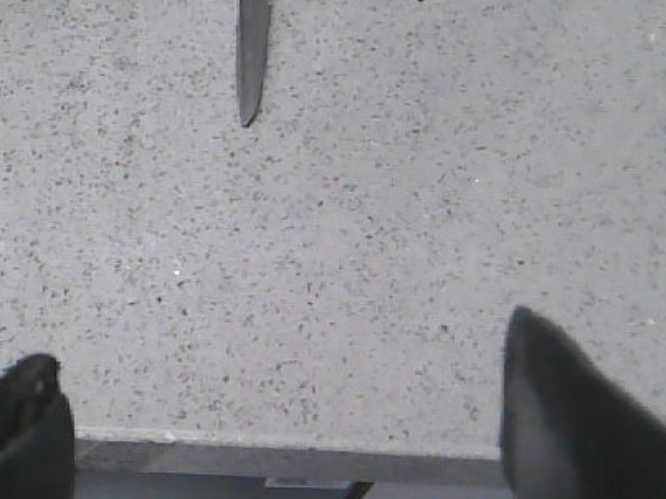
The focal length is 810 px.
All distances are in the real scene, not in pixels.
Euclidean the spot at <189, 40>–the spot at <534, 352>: 27.6 centimeters
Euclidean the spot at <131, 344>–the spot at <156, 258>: 3.4 centimeters
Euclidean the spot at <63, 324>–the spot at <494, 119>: 19.8 centimeters
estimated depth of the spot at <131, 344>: 27.6 centimeters
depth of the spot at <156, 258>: 29.4 centimeters
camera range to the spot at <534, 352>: 11.0 centimeters
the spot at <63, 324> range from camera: 27.5 centimeters
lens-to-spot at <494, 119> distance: 35.6 centimeters
